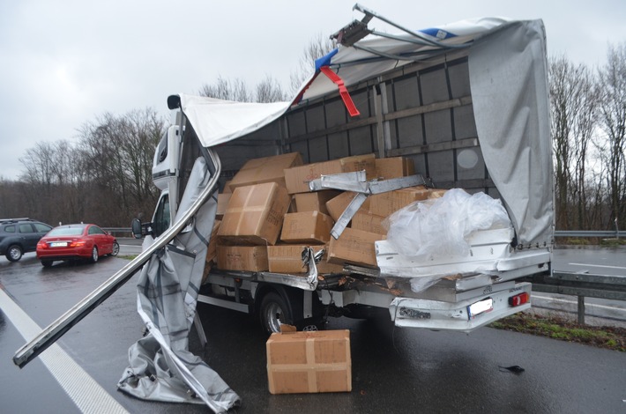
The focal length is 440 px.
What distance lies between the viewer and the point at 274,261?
4.98 metres

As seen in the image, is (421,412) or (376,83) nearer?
(421,412)

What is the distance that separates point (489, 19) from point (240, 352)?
4.39 m

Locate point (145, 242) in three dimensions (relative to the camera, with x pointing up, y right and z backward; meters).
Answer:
(-0.58, -2.69, -7.15)

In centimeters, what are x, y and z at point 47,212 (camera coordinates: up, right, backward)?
(-58, -2678, -4469)

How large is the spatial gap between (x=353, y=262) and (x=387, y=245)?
41cm

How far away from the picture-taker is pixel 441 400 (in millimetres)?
3744

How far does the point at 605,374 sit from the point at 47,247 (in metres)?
15.6

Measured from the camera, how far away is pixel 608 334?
16.3 feet

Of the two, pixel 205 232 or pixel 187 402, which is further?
pixel 205 232

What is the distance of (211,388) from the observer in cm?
397

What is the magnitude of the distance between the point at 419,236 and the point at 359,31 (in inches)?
71.2

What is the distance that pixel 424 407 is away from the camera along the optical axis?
3623 mm

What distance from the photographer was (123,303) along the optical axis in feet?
28.1

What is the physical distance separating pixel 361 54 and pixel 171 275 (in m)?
3.07

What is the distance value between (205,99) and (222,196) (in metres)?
1.48

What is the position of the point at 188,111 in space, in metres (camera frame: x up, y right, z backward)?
(1.29, -1.68, -5.97)

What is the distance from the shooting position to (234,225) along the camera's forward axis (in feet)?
17.9

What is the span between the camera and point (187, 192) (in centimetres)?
555

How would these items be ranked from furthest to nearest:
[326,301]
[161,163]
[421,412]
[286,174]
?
1. [161,163]
2. [286,174]
3. [326,301]
4. [421,412]

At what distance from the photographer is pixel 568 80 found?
18281 millimetres

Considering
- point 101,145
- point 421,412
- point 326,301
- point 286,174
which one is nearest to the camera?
point 421,412

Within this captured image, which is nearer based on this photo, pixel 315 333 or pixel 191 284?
pixel 315 333
